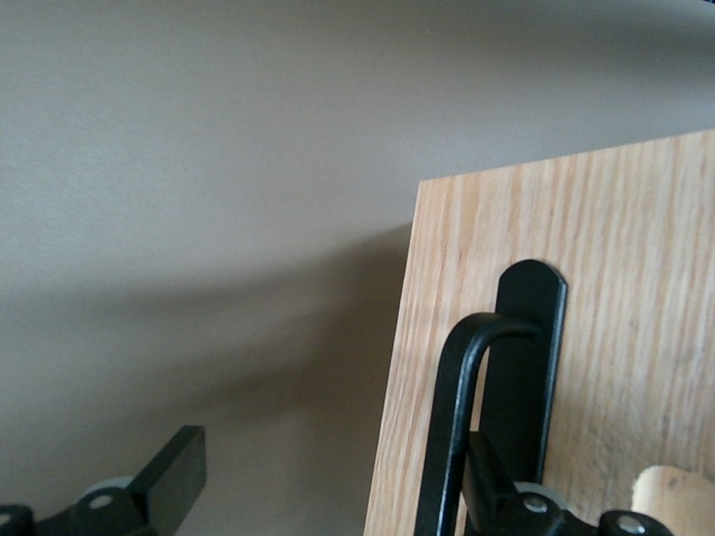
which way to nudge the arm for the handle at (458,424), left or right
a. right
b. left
a.
